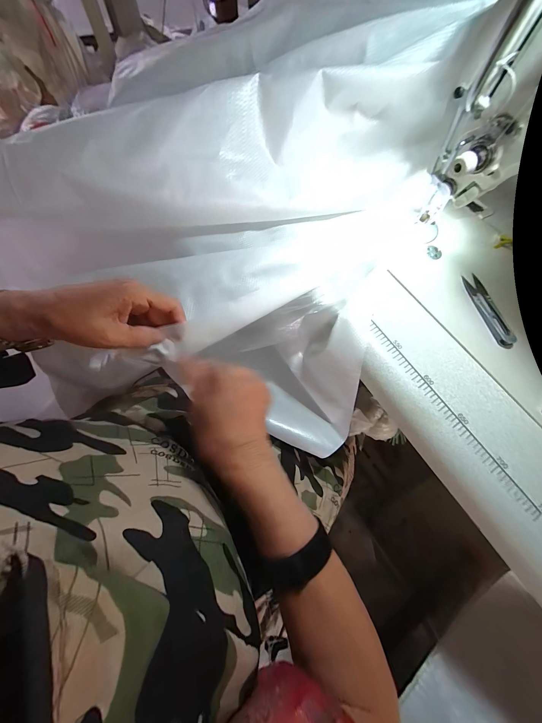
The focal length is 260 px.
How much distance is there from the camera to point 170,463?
238mm

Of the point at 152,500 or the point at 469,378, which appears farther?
the point at 469,378

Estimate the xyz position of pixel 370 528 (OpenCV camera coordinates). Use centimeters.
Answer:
(30.4, 51.1, 78.7)

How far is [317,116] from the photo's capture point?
274 millimetres

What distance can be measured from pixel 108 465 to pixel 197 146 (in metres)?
0.32

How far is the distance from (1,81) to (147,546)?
1825 mm

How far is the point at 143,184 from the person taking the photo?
273 mm

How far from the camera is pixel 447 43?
0.23m

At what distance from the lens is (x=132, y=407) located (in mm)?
332

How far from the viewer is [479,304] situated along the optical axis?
0.31 m

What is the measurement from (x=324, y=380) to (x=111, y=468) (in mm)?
257

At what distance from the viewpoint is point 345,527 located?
2.456 ft

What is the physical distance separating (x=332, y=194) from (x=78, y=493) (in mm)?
389

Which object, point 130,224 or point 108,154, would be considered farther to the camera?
point 130,224

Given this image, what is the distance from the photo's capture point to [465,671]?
1.177ft

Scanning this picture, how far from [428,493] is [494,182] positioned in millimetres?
771

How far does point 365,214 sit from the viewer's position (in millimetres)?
329

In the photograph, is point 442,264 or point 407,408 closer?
point 407,408

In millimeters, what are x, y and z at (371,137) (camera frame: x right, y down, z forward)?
(113, -252, 289)

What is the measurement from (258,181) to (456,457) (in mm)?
366

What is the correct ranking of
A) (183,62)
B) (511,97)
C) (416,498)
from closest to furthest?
1. (511,97)
2. (183,62)
3. (416,498)

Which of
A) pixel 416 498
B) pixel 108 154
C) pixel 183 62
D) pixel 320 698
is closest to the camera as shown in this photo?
pixel 320 698

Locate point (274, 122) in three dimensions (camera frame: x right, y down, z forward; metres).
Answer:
(0.004, -0.262, 0.283)
